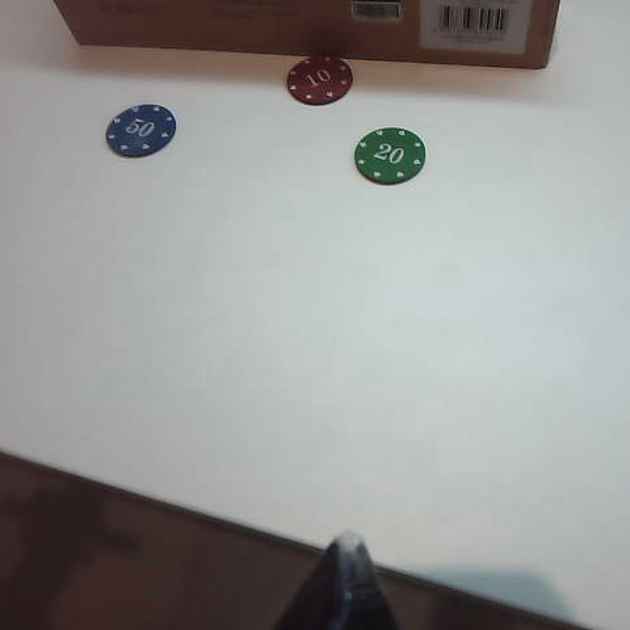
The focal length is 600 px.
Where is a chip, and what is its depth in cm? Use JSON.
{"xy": [390, 154], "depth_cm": 32.4}
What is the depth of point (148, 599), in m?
0.224
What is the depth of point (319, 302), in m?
0.283
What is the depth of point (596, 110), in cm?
33.6
